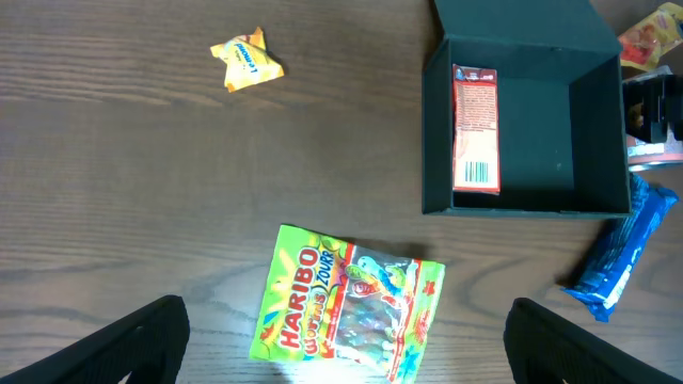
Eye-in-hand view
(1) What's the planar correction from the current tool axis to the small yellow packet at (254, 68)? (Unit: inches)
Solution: left by 3.9, then up by 1.1
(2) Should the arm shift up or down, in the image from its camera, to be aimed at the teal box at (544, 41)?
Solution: up
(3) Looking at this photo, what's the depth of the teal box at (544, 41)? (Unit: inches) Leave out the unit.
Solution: 14.6
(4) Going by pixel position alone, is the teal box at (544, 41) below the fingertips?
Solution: no
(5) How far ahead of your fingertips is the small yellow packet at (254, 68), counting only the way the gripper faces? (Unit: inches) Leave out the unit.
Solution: 13.0
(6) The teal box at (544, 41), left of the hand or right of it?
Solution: right
